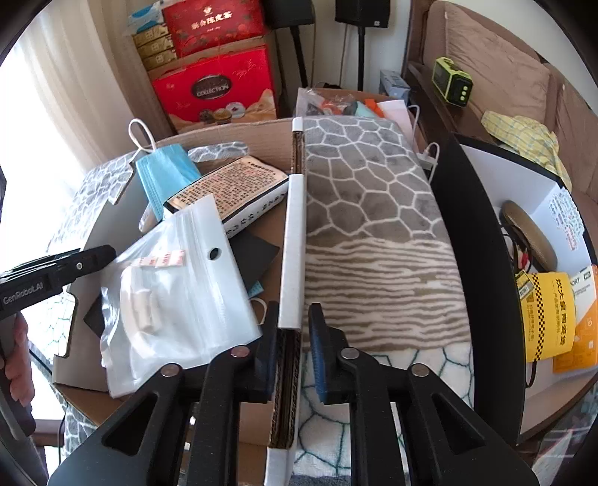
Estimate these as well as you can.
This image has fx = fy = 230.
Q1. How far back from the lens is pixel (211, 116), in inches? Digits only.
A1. 22.2

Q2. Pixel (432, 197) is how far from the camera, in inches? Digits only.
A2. 7.9

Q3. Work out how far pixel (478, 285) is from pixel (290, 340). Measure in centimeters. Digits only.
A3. 18.7

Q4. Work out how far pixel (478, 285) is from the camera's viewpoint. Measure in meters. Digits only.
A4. 0.162

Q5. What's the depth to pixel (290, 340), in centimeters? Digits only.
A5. 9.5

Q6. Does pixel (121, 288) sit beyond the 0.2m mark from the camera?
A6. No

